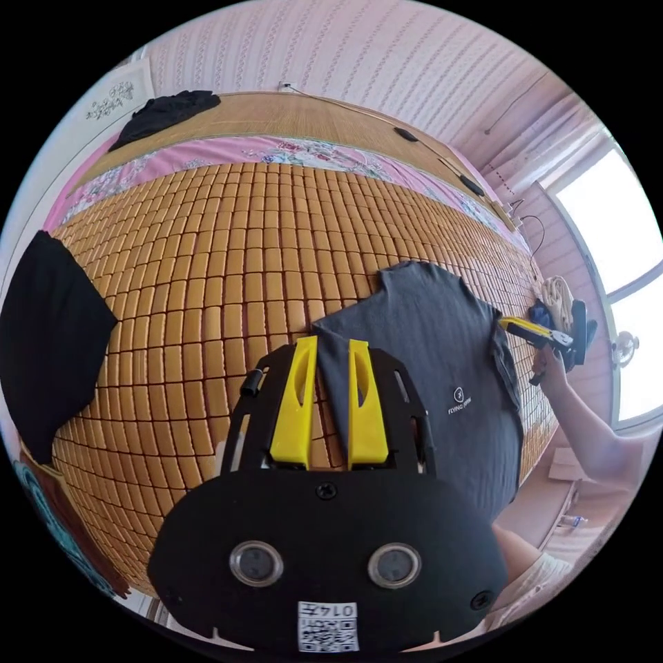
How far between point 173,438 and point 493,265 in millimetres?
835

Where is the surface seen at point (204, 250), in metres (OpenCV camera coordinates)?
(-0.182, -0.122, 0.220)

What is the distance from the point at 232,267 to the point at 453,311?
0.38m

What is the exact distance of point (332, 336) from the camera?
0.24m

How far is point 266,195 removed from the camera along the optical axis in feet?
0.91

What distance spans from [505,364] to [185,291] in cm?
64.2

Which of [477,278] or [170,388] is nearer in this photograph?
[170,388]

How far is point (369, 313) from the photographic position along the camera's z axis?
0.27m

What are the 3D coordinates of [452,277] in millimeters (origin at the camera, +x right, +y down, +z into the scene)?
(241, -123, 349)

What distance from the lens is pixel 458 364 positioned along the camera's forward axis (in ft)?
1.02

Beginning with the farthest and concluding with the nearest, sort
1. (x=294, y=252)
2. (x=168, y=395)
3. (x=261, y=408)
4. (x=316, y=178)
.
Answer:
(x=316, y=178) > (x=294, y=252) > (x=168, y=395) > (x=261, y=408)

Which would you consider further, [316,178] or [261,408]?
[316,178]

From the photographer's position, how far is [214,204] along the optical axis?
0.24 metres

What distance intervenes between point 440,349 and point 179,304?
0.39 meters

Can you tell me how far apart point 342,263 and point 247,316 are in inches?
6.32

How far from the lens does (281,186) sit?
29.3 centimetres

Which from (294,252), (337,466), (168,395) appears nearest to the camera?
(168,395)

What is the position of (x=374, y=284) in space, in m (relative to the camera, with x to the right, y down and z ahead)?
(0.062, -0.083, 0.293)

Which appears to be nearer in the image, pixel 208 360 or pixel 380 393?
pixel 380 393

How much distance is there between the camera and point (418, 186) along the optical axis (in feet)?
1.48

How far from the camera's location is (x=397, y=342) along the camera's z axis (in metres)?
0.27

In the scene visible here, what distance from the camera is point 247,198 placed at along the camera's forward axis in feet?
0.86

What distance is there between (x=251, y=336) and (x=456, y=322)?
353mm
